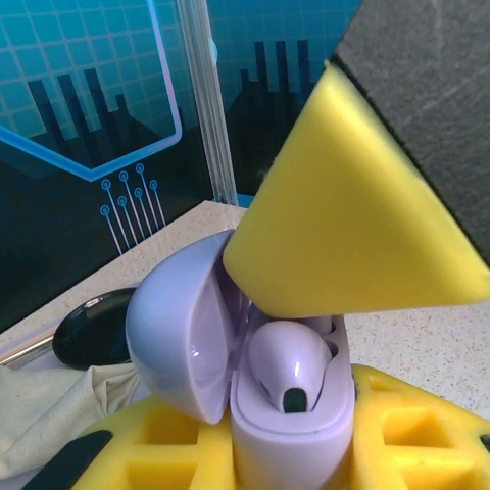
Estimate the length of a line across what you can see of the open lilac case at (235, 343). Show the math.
Real size: about 4.2 cm
Edge pixels: (160, 265), (344, 455)
Size in pixels = sqrt((344 - 160)^2 + (455 - 265)^2) = 264 px
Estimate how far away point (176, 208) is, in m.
0.79
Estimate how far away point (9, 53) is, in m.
0.49
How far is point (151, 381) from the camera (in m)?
0.06
